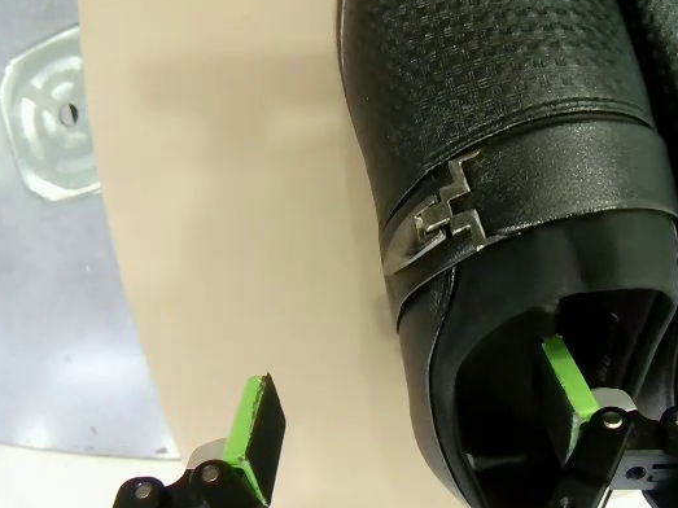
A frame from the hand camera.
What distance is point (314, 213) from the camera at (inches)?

7.2in

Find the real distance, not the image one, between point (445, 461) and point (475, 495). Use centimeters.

1.9cm

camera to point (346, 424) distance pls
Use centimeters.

22.6cm

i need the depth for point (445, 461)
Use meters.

0.138m

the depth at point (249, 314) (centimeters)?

19.9cm

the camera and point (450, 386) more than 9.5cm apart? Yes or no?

Yes

